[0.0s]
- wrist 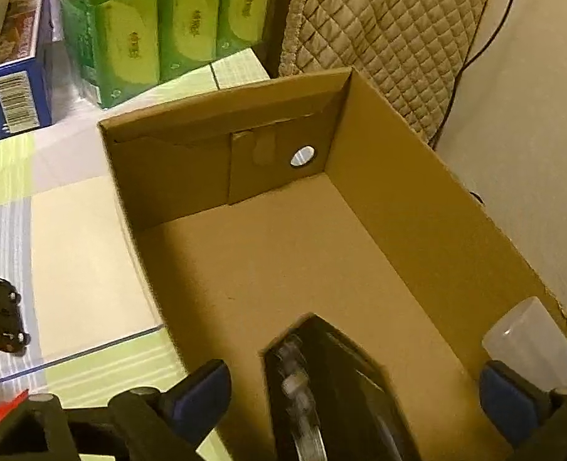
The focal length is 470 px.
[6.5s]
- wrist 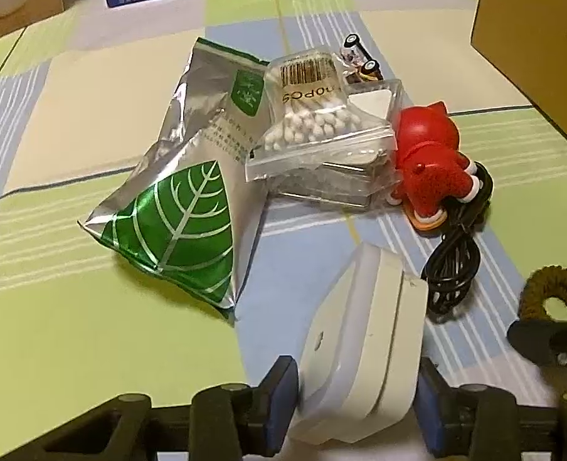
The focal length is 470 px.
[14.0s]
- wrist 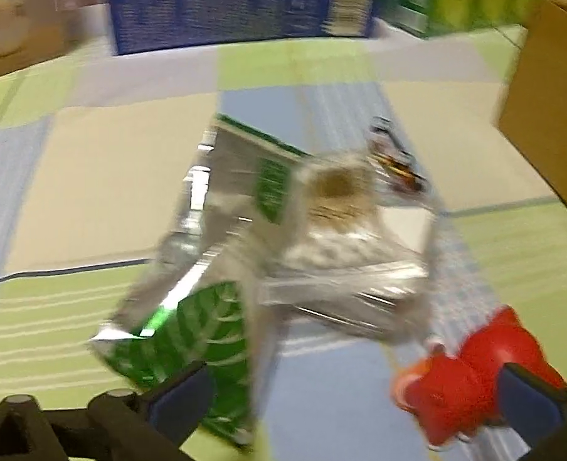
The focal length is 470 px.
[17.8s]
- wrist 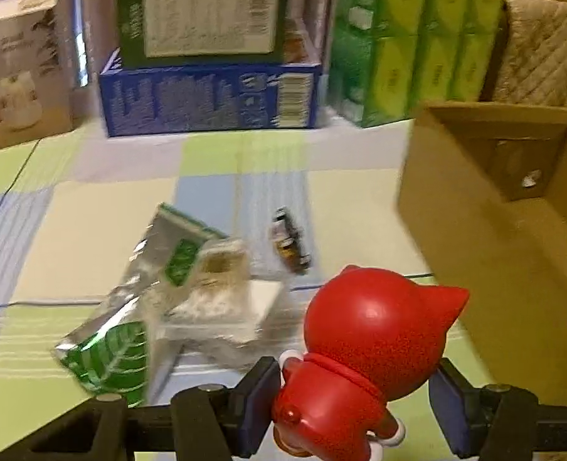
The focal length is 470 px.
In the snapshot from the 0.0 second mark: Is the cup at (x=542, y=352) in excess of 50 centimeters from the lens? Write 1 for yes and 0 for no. 0
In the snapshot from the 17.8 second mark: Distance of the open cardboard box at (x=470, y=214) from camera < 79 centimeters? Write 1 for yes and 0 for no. 1
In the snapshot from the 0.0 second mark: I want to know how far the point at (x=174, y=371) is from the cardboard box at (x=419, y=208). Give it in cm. 23.0 centimeters.
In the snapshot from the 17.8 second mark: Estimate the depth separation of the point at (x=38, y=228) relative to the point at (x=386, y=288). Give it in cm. 31.7 centimeters.
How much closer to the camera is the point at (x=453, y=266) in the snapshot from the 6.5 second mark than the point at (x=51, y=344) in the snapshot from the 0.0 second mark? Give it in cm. 13.0 centimeters.
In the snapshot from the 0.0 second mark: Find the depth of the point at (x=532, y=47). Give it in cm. 69.9 centimeters.
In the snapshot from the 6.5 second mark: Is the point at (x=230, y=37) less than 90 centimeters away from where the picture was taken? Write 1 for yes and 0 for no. 1
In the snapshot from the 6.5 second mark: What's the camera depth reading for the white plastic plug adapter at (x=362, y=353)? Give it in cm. 12.7 centimeters.
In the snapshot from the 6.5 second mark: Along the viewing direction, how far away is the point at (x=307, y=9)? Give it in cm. 42.4 centimeters.
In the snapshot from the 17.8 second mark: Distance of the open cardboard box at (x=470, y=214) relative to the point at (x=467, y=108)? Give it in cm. 13.6 centimeters.
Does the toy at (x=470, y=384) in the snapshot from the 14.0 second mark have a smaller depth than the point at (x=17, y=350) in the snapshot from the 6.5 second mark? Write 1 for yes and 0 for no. 1
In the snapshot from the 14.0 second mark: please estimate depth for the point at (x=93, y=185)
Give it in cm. 31.2 centimeters.
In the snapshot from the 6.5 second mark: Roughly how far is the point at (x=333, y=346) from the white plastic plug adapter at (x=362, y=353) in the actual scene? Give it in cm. 1.0 centimeters.
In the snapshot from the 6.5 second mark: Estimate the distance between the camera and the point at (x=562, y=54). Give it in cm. 27.3 centimeters.
